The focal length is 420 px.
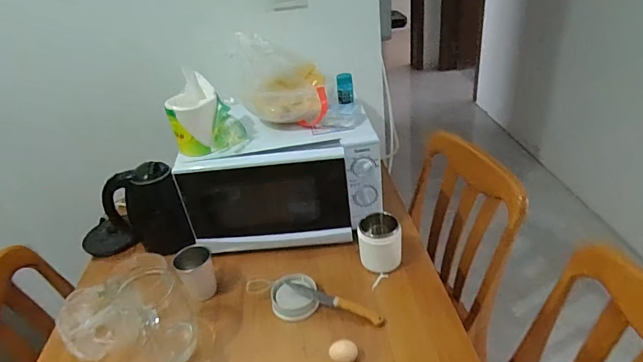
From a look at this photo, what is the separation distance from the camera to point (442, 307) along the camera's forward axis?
0.81m

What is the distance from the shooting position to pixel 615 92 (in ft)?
6.67

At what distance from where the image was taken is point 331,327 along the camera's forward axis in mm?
807

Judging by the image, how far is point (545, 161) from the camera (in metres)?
2.64

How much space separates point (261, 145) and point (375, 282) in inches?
15.47

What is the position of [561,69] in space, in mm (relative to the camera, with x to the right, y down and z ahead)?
(1281, -592, 2232)

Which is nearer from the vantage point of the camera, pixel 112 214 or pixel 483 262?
pixel 112 214

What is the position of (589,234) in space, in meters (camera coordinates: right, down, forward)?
(1.362, 0.269, 2.124)

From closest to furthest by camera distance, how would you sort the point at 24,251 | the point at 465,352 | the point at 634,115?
the point at 465,352 < the point at 24,251 < the point at 634,115

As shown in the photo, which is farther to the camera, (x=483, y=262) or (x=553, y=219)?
(x=553, y=219)

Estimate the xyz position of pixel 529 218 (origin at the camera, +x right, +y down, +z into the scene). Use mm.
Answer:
(1120, 203, 2258)

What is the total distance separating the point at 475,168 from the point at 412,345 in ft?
1.87

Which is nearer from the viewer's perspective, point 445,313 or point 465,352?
point 465,352

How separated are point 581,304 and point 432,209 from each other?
735 millimetres

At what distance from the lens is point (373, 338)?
30.69 inches

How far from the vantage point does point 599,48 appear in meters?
1.99

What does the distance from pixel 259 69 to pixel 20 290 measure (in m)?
0.81

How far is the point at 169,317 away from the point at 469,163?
845 mm

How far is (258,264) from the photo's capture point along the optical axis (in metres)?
0.98

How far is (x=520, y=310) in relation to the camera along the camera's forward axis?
1665mm

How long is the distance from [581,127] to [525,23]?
688 mm

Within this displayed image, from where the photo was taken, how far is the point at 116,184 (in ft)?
3.20

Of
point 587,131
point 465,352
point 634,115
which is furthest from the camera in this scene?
point 587,131
